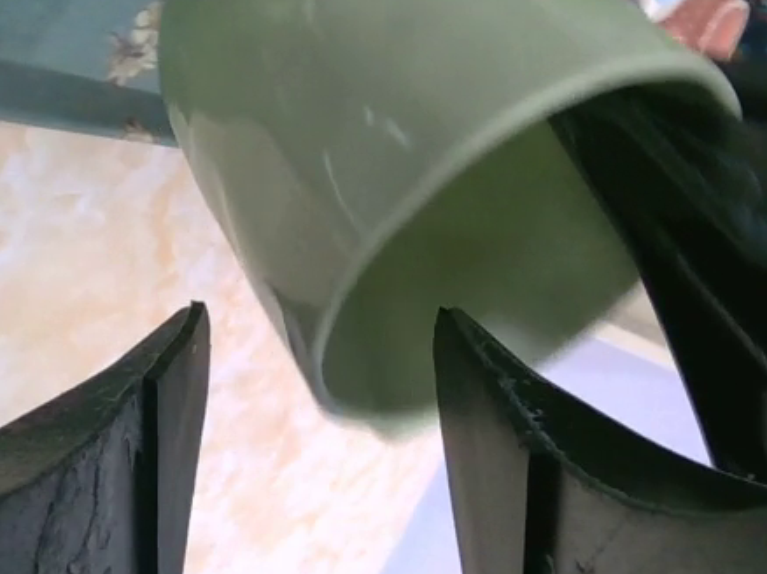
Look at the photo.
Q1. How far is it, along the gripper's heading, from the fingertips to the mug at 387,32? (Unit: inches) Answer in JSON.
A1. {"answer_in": 0.5}

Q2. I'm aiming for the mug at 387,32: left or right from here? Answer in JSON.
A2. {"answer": "right"}

